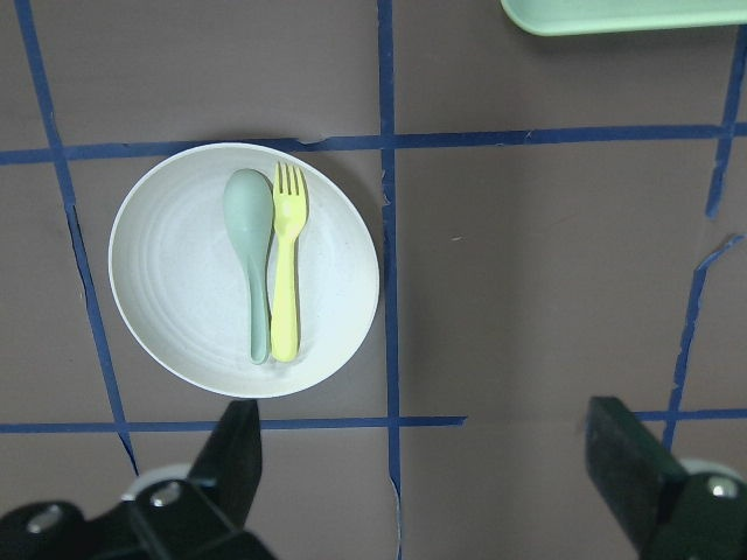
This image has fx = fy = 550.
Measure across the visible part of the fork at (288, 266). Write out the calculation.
Physical size ≈ 15.3 cm
Opposite edges: (288, 361), (289, 166)
Size in pixels = √((289 − 288)² + (361 − 166)²) = 195 px
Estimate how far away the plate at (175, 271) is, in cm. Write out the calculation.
Physical size ≈ 19.8 cm
Opposite edges: (109, 270), (378, 270)
Size in pixels = 378 − 109 = 269 px
Depth = focal length × physical size / size in pixels = 550 × 19.8 / 269 = 40.5 cm
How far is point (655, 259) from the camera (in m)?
0.415
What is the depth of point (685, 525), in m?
0.087
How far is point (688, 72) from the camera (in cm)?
36.8
